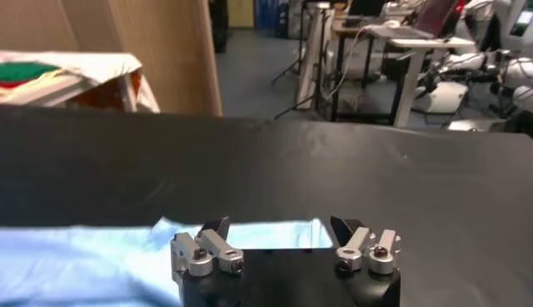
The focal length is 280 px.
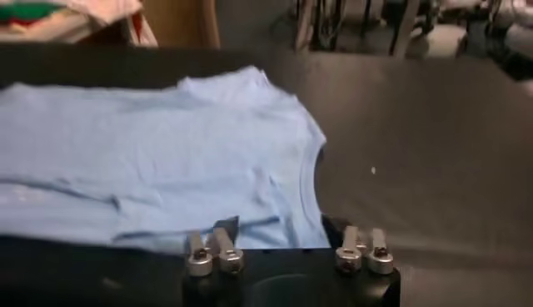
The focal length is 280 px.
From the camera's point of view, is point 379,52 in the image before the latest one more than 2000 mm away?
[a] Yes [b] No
a

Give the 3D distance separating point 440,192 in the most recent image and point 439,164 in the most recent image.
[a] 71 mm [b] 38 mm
a

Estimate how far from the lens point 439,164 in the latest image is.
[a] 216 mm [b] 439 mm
b

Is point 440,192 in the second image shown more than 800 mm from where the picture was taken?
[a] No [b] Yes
a

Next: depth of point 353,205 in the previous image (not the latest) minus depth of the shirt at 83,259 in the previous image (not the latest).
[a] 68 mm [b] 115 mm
a

